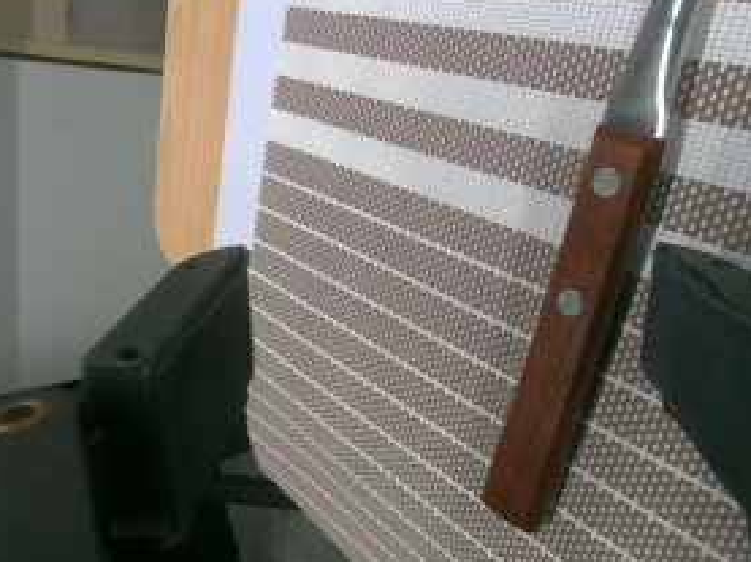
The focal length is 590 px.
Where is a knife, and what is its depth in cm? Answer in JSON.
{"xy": [622, 164], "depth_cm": 11.7}
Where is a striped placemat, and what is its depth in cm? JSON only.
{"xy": [462, 25], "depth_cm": 15.2}
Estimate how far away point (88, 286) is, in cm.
121.0
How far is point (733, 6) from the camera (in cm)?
11.1
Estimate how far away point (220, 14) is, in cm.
26.3
